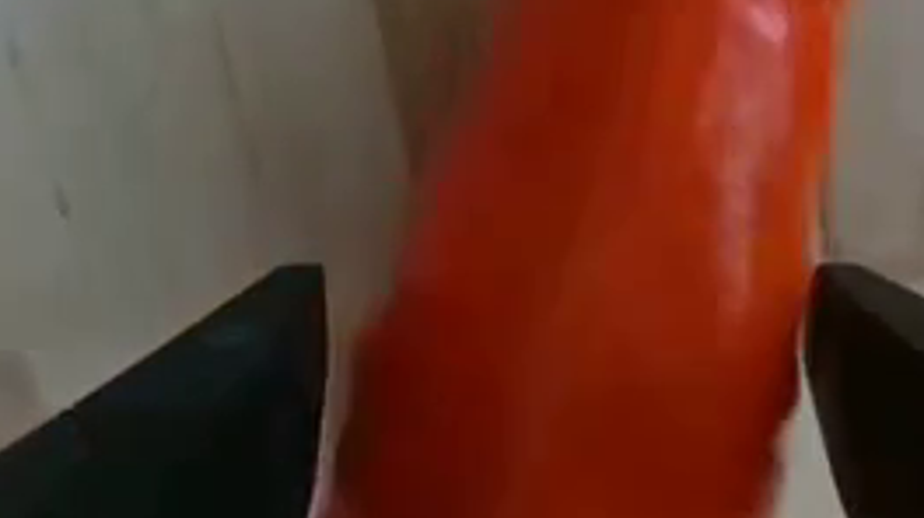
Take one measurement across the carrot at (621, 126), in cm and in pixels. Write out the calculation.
Physical size ≈ 3.2 cm
Endpoints: (473, 93), (821, 171)
Size in the image = √((821 − 473)² + (171 − 93)²) = 357 px
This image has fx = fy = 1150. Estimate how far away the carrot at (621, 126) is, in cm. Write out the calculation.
Distance = focal length × physical size ÷ size in the image = 1150 × 3.2 ÷ 357 = 10.3 cm
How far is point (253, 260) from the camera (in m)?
0.12
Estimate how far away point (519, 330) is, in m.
0.10
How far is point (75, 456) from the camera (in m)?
0.07
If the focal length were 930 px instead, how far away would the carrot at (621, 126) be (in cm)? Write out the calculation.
Distance = focal length × physical size ÷ size in the image = 930 × 3.2 ÷ 357 = 8.3 cm
